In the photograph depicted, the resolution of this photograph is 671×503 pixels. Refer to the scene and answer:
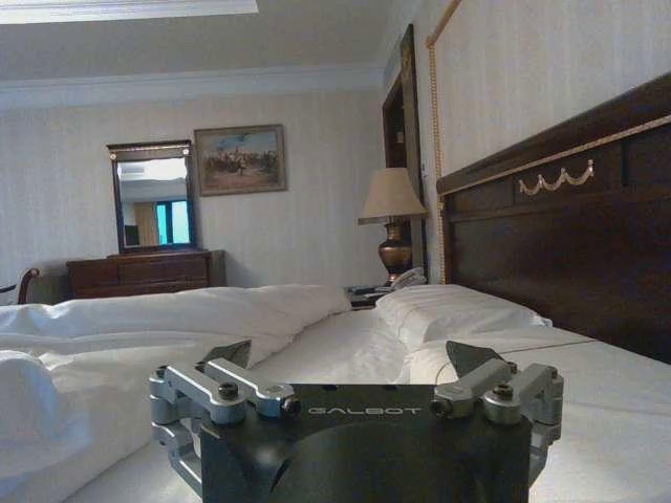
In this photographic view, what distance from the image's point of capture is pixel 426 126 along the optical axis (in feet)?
8.003

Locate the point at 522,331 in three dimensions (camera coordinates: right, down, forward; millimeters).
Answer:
(452, 184, 967)

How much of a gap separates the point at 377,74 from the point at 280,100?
0.925 metres

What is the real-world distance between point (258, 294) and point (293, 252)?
253.3cm

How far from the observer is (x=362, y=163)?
12.437 feet

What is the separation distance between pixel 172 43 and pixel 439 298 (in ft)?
9.428

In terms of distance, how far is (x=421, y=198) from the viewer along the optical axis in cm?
266.0

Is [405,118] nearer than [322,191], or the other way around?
[405,118]

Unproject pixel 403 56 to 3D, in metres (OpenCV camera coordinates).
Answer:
(0.482, -1.333, 2.748)

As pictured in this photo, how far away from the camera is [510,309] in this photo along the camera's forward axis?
4.058 feet

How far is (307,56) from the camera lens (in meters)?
3.492

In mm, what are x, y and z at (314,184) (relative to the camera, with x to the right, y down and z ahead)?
(-159, -636, 3779)

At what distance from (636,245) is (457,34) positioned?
1420 millimetres

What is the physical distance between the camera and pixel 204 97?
12.146 ft

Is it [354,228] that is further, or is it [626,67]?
[354,228]

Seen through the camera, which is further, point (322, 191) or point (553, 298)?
point (322, 191)

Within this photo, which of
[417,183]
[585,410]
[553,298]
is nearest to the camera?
[585,410]

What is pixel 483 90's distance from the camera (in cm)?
161.9

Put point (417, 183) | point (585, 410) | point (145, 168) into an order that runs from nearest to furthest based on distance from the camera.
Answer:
point (585, 410) < point (417, 183) < point (145, 168)

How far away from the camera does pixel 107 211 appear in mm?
3700

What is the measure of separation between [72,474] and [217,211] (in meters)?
3.298

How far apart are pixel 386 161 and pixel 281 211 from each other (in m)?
1.055

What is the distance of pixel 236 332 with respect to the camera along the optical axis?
112.4 centimetres
